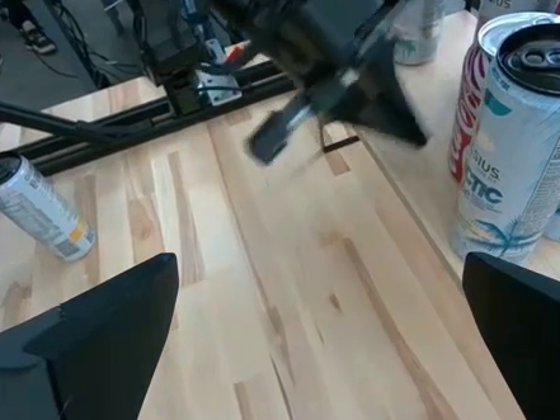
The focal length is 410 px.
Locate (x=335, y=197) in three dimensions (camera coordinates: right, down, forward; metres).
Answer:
(0.072, -0.016, 0.532)

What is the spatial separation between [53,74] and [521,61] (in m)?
2.32

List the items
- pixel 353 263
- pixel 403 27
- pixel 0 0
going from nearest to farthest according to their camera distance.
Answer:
pixel 403 27 < pixel 353 263 < pixel 0 0

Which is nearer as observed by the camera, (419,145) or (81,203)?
(419,145)

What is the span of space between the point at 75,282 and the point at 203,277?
0.559ft

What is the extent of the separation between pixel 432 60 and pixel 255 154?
0.26 metres

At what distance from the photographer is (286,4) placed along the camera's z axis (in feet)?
0.85

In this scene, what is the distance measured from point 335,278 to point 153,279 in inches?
15.37

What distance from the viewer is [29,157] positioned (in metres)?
0.68

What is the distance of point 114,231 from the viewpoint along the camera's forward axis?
566 mm

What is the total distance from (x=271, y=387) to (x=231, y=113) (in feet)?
1.41

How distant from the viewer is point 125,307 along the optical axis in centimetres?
7.8

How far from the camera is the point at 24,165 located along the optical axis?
0.45m

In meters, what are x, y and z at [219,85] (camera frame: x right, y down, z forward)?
(-0.099, -0.202, 0.673)

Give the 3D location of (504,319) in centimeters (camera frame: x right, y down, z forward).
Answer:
(5.0, 2.4, 9.0)

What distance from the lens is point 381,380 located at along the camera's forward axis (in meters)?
0.39

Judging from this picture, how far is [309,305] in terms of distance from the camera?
17.82 inches

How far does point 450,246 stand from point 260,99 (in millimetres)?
452

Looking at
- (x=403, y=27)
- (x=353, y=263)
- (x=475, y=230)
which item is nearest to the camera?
(x=475, y=230)

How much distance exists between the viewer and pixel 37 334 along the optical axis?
6.5cm

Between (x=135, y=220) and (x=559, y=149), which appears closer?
(x=559, y=149)

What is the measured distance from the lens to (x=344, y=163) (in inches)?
22.24

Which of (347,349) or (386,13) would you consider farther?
(347,349)
